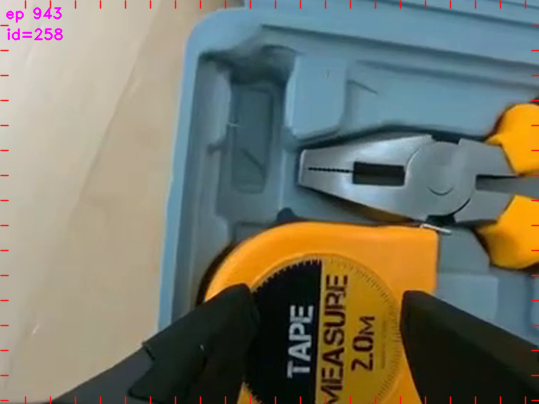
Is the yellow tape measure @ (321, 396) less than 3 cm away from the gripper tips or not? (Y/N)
Y.
